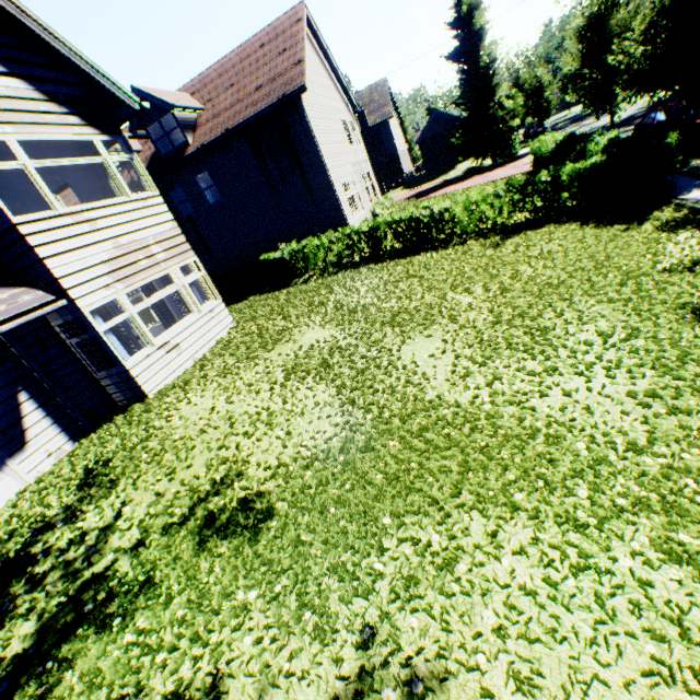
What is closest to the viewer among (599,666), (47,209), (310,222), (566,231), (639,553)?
(599,666)

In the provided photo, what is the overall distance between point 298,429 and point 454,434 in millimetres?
2523

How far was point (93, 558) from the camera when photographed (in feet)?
15.4

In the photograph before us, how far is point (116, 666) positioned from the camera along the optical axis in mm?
3268

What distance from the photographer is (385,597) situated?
3232 mm

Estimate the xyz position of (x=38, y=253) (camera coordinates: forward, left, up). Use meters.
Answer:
(7.09, 6.30, 1.96)

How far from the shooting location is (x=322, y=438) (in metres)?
5.48

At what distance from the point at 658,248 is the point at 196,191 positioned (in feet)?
66.1

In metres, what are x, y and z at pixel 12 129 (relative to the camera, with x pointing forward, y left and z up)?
(7.16, 6.90, 4.51)

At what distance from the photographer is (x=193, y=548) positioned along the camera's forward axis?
4.24 metres

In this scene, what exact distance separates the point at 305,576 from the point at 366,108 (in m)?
48.2

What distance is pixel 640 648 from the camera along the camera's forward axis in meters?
2.51

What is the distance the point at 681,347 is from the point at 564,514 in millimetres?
3528

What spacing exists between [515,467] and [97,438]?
8310 mm

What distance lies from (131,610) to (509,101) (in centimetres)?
3901

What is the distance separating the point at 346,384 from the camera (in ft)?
21.2

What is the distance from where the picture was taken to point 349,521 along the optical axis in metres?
3.96

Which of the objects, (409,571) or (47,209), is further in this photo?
(47,209)

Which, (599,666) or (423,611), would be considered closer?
(599,666)

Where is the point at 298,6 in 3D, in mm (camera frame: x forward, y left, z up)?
(18078, 2683, 17767)

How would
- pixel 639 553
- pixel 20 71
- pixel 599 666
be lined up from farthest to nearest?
1. pixel 20 71
2. pixel 639 553
3. pixel 599 666

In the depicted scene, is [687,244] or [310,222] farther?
[310,222]

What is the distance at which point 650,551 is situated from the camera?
3014 millimetres
